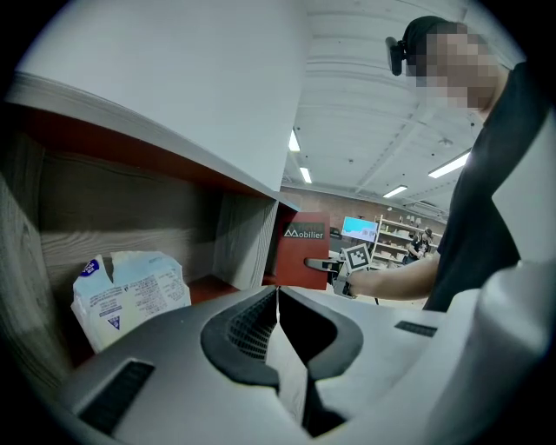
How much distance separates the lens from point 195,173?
121 mm

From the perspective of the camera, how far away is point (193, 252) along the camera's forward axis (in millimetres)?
238

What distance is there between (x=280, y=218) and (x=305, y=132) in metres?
2.56

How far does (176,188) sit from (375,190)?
17.363 ft

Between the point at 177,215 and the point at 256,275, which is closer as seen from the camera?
the point at 177,215

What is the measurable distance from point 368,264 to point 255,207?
1.103ft

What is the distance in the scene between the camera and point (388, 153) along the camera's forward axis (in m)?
1.86

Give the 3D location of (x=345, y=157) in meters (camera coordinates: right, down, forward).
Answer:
(1.616, -1.543, 2.744)

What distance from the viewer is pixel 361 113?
1.38 m

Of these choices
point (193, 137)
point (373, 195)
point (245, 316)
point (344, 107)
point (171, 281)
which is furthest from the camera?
point (373, 195)

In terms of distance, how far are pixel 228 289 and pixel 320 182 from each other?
4753mm

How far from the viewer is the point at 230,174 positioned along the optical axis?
115 mm

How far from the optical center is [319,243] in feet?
1.35

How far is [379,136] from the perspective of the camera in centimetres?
167.6

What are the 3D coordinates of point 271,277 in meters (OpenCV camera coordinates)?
(-0.023, 0.212, 0.480)

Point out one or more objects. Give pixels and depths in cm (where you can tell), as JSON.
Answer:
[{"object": "packet", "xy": [130, 292]}, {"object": "book", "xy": [304, 247], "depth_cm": 42.3}]

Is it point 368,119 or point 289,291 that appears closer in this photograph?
point 289,291

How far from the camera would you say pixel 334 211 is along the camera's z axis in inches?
175.58
